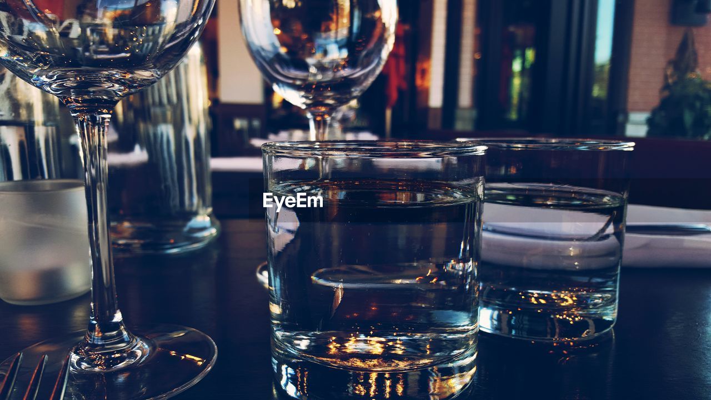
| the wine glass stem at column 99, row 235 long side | 9 centimetres |
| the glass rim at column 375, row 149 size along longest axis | 8 centimetres |
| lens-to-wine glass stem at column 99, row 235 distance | 29 centimetres |
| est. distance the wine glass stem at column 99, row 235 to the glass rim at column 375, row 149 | 11 centimetres |
